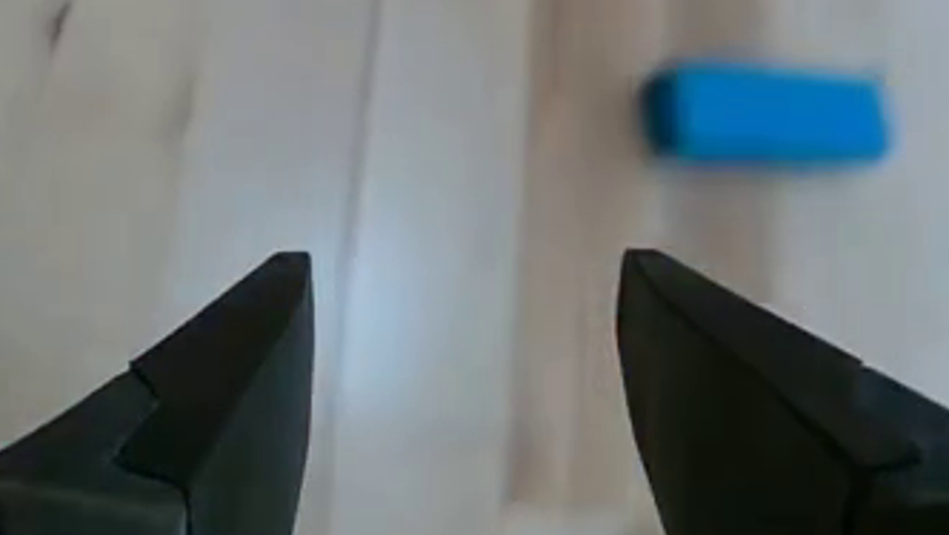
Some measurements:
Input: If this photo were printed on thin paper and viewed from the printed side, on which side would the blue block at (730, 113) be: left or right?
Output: right
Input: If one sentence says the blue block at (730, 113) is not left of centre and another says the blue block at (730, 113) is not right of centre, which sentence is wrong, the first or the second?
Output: the second
